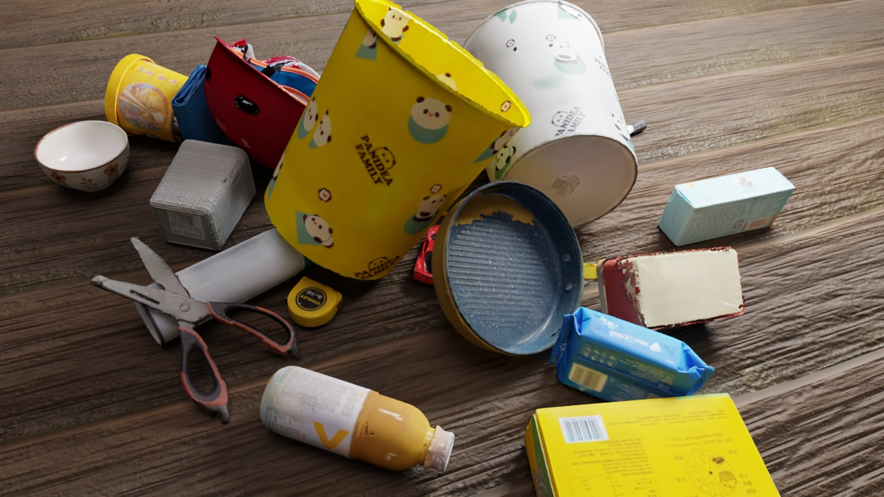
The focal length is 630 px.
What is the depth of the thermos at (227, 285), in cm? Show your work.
Edges: (143, 322), (290, 246)
True size across the line of sight ≈ 19.5 cm
Size in pixels = √((290 - 143)² + (322 - 246)²) = 165 px
Distance = focal length × true size / size in pixels = 630 × 19.5 / 165 = 74.5 cm
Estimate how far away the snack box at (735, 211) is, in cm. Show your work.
Edges: (659, 219), (794, 189)
True size across the line of sight ≈ 19.4 cm
Size in pixels = √((794 - 659)² + (219 - 189)²) = 138 px
Distance = focal length × true size / size in pixels = 630 × 19.4 / 138 = 88.6 cm
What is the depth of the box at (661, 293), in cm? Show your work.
Edges: (599, 298), (741, 281)
True size across the line of sight ≈ 16.4 cm
Size in pixels = √((741 - 599)² + (298 - 281)²) = 143 px
Distance = focal length × true size / size in pixels = 630 × 16.4 / 143 = 72.3 cm
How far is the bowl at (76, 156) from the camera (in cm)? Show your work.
Edges: (34, 154), (129, 154)
True size across the line of sight ≈ 13.0 cm
Size in pixels = 129 - 34 = 95 px
Distance = focal length × true size / size in pixels = 630 × 13.0 / 95 = 86.2 cm
